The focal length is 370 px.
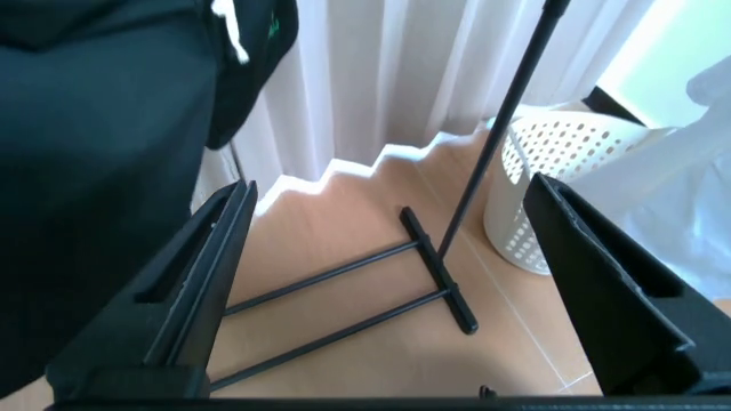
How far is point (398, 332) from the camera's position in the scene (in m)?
0.963

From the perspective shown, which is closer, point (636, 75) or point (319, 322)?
point (319, 322)

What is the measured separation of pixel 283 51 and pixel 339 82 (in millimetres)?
414

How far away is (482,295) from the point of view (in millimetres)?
1033

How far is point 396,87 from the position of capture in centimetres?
105.6

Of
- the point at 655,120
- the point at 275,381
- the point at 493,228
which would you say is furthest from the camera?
the point at 655,120

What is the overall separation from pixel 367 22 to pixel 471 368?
856mm

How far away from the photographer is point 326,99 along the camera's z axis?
98.8cm

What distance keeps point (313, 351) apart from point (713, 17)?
1482 mm

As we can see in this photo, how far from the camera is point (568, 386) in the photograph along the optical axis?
900 millimetres

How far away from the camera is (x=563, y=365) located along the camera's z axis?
93.1cm

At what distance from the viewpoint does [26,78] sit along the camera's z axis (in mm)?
196

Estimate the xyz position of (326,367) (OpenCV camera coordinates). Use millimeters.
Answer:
(-86, 400, 905)

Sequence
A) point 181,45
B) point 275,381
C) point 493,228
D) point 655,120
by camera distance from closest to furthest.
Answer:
point 181,45 < point 275,381 < point 493,228 < point 655,120

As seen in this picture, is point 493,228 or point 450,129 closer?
point 493,228

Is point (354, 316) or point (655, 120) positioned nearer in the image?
point (354, 316)

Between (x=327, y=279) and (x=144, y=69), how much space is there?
2.737 feet

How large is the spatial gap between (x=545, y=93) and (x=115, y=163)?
1475 millimetres

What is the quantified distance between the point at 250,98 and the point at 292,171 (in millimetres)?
638

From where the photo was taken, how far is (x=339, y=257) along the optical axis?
1080 millimetres

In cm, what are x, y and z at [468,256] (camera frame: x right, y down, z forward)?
(31.6, 15.7, 110.1)

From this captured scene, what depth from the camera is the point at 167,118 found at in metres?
0.300

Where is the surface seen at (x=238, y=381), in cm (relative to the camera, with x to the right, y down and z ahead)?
(-28.9, 42.1, 87.0)
